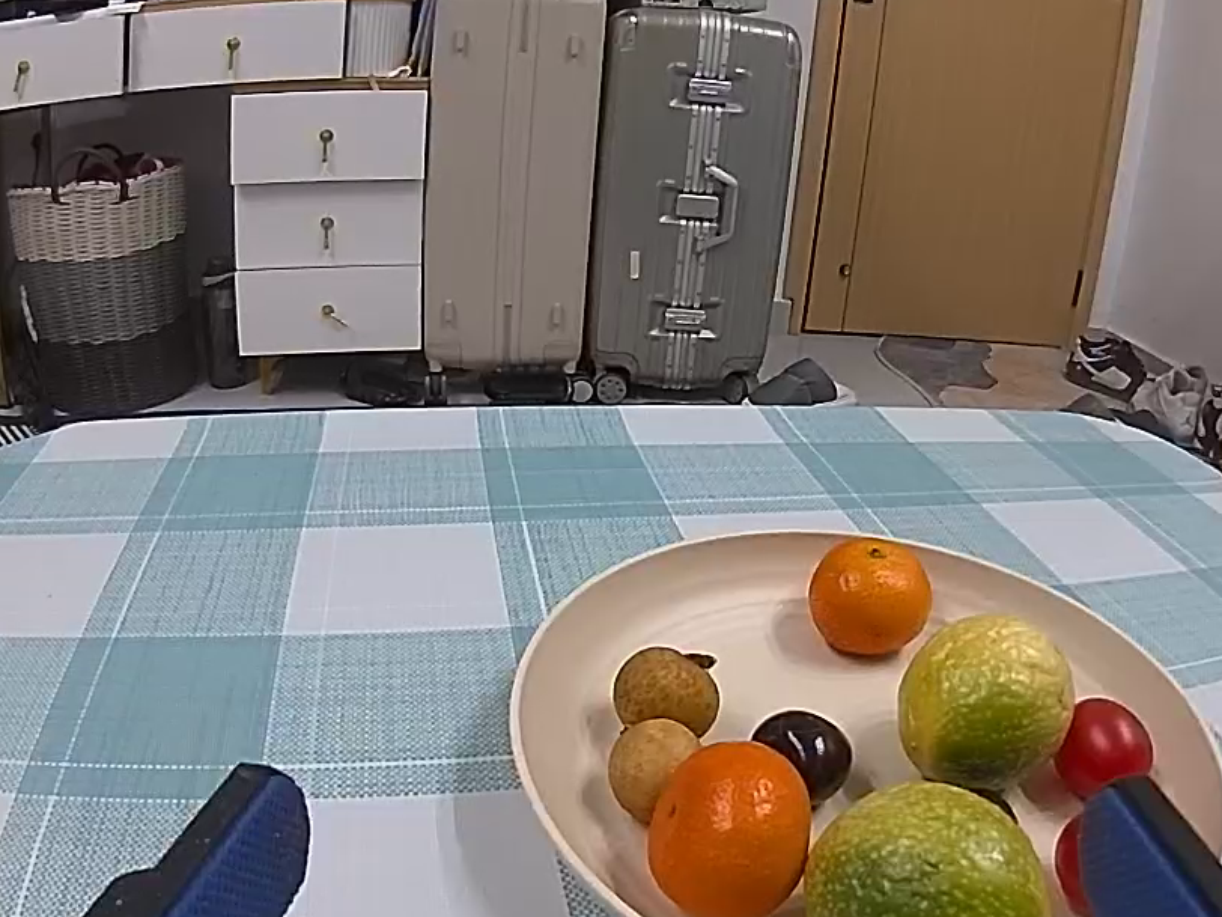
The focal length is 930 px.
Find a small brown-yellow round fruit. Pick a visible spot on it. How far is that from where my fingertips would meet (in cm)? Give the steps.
Where the fingertips would meet: at (689, 747), depth ≈ 13.1 cm
Small brown-yellow round fruit: at (653, 747), depth ≈ 22.0 cm
Ahead = object depth - fingertip depth = 22.0 - 13.1 = 8.9 cm
Right of the fingertips ≈ -0.9 cm
Down from the fingertips ≈ 2.4 cm
Straight-line distance = √(ahead² + right² + down²) = √(8.9² + (-0.9)² + 2.4²) = 9.3 cm
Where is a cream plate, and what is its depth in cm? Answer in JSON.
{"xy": [729, 598], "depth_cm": 31.2}
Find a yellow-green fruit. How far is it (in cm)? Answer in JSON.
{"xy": [987, 693], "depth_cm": 22.2}
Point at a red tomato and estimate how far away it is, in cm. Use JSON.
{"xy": [1105, 747], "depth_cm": 23.3}
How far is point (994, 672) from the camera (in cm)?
22.5
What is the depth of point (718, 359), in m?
1.73
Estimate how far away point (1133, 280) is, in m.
2.35
